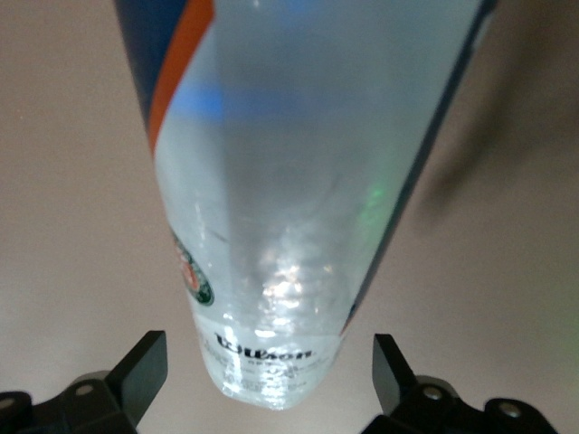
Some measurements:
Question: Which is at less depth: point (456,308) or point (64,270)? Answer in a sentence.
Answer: The closer one is point (456,308).

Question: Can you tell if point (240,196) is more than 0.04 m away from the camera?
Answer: Yep

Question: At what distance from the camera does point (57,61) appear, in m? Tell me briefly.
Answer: About 0.135 m.

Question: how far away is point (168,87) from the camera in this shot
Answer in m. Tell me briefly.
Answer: About 0.060 m.

